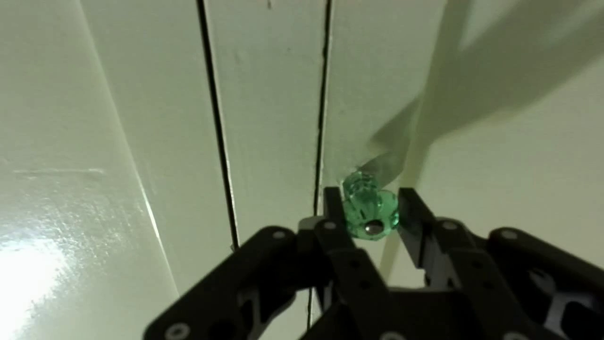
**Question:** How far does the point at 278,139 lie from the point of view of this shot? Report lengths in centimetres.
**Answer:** 16.7 cm

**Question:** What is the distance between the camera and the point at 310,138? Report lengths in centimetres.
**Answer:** 16.7 cm

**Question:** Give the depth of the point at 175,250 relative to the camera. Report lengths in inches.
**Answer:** 8.6 in

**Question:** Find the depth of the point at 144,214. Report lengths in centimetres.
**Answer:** 19.9 cm

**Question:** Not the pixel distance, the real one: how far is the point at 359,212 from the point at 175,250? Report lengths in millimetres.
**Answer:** 125 mm

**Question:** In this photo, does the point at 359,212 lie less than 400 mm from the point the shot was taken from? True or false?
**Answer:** true

